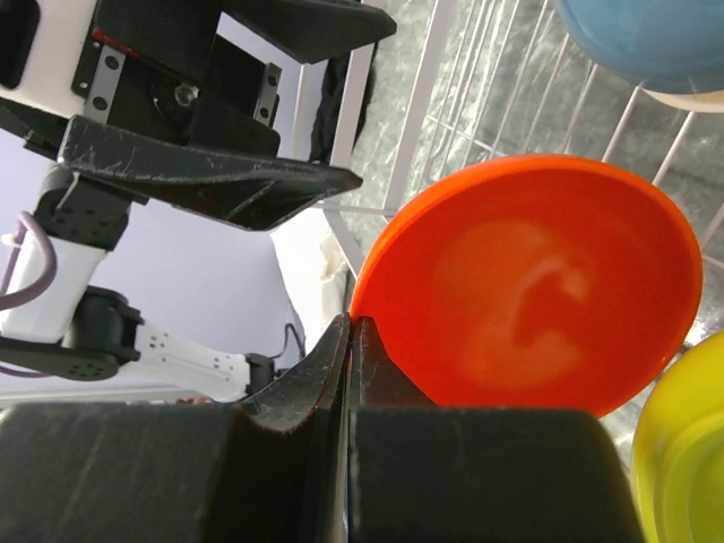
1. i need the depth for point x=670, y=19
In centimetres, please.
11.5 cm.
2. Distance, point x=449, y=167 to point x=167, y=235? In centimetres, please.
66.2 cm.
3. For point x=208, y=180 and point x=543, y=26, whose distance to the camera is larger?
Point x=543, y=26.
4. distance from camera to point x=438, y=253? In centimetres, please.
15.8 cm.
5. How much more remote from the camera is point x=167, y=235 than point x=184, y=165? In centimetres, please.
66.8 cm.
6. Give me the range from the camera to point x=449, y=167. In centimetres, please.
39.2 cm.
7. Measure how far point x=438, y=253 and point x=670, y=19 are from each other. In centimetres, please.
9.2 cm.
